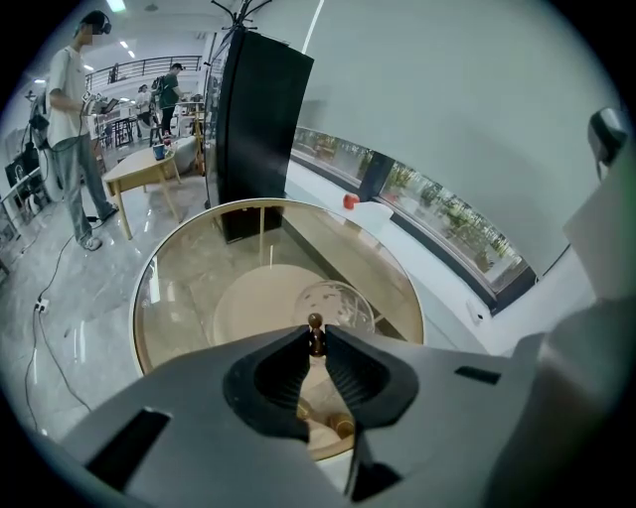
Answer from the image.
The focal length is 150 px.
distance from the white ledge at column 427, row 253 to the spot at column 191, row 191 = 195 centimeters.
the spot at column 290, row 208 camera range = 51 centimeters.
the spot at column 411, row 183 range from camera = 74 centimeters.
